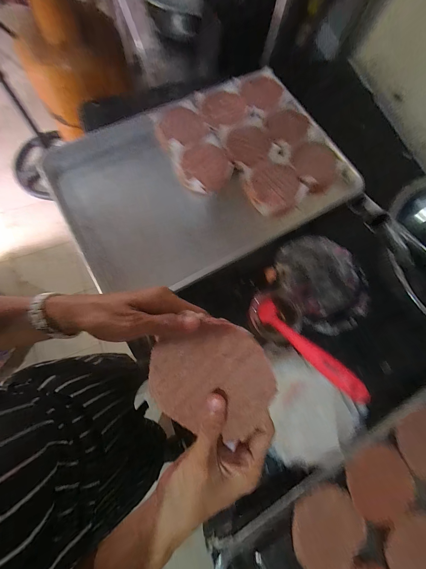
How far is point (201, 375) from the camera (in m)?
0.222
